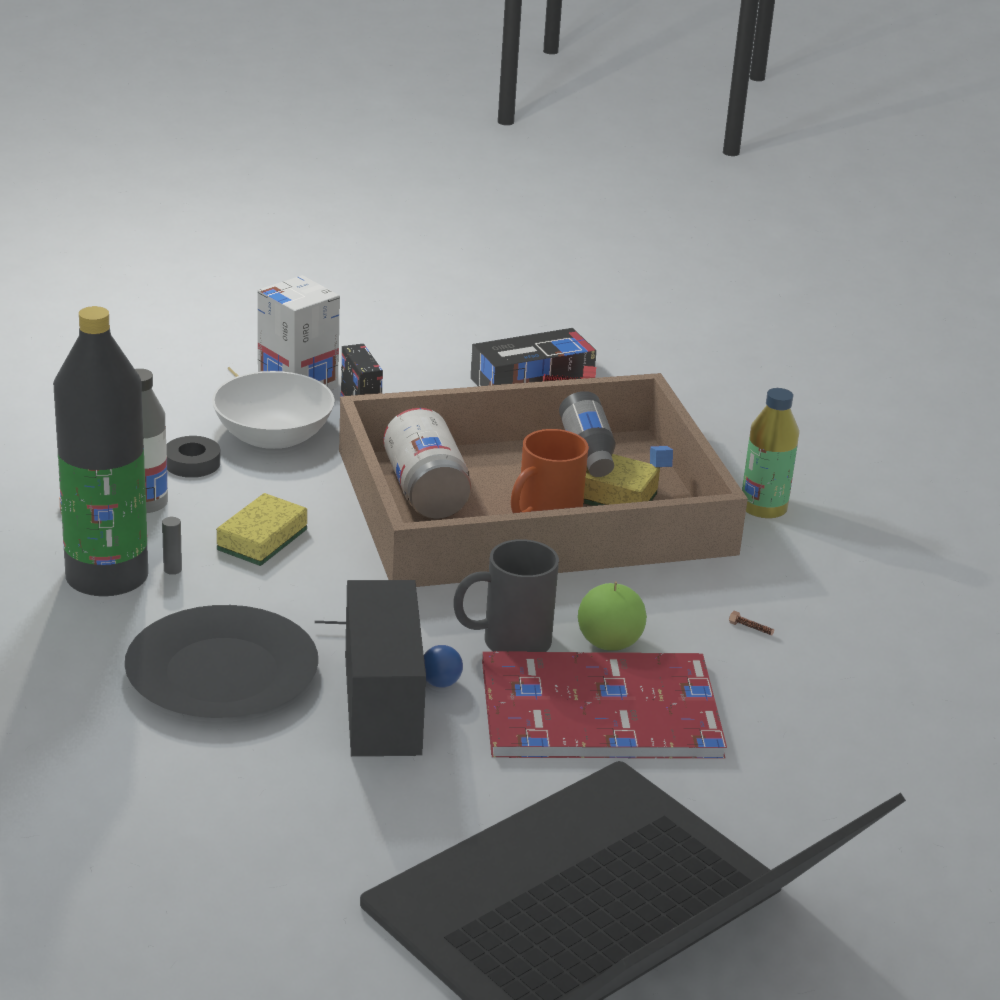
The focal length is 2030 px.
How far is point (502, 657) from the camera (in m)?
2.073
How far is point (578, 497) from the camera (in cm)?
229.6
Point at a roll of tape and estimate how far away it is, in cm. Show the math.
Position in the image: (193, 456)
Edges: (167, 457), (219, 455)
Span in the image = sqrt((219 - 167)**2 + (457 - 455)**2) = 52 px
Real span ~ 6.0 cm
Distance from the camera = focal length * real span / span in the image = 2030 * 6.0 / 52 = 234.2 cm
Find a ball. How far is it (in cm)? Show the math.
Position in the image: (442, 666)
Edges: (443, 645), (443, 686)
Span in the image = 686 - 645 = 41 px
Real span ~ 4.1 cm
Distance from the camera = focal length * real span / span in the image = 2030 * 4.1 / 41 = 203.0 cm
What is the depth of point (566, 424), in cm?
236.6
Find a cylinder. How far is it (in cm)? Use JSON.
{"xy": [172, 545], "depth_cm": 217.3}
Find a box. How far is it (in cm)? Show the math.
Position in the image: (384, 668)
Edges: (346, 668), (424, 667)
Span in the image = sqrt((424 - 346)**2 + (668 - 667)**2) = 78 px
Real span ~ 7.3 cm
Distance from the camera = focal length * real span / span in the image = 2030 * 7.3 / 78 = 190.0 cm
